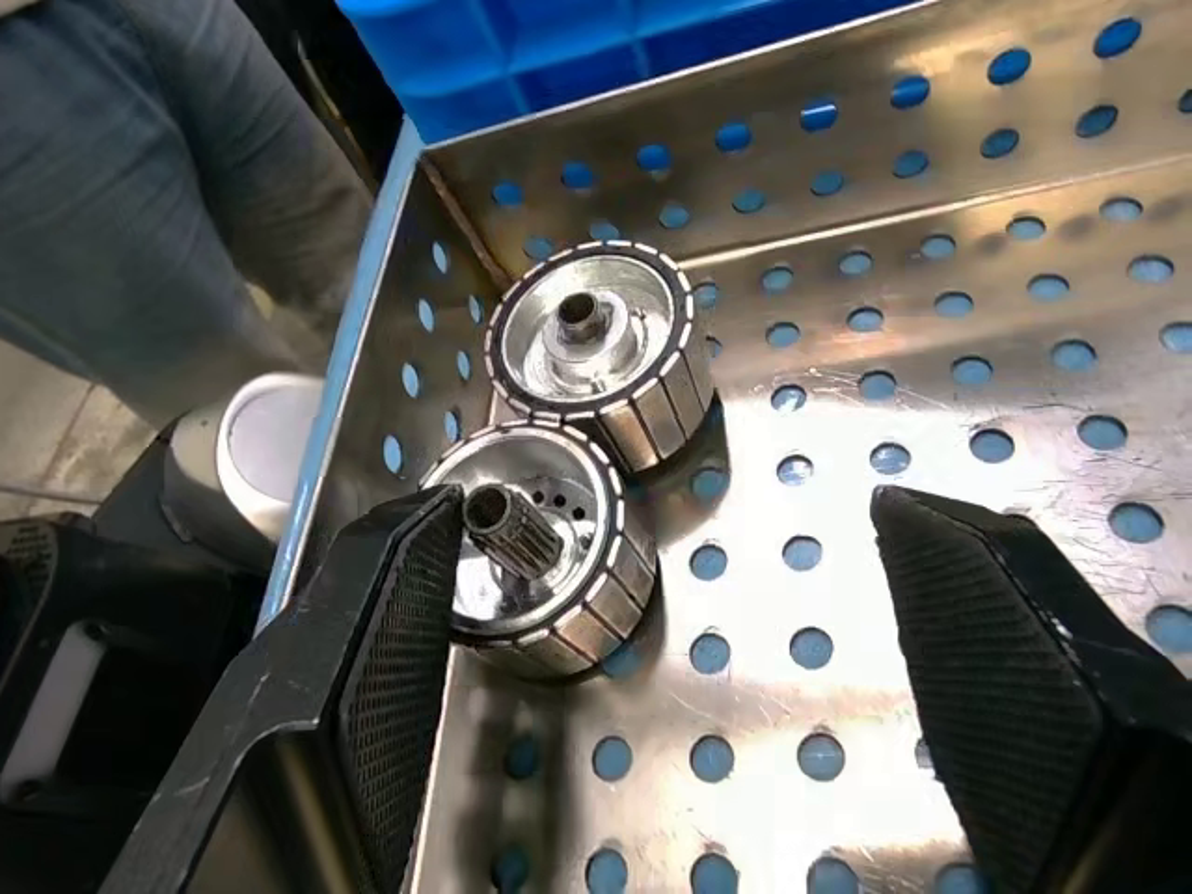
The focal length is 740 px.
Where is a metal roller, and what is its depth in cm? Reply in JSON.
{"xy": [593, 343], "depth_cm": 11.9}
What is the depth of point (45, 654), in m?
0.22
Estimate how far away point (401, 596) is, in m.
0.07
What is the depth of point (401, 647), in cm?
7.3
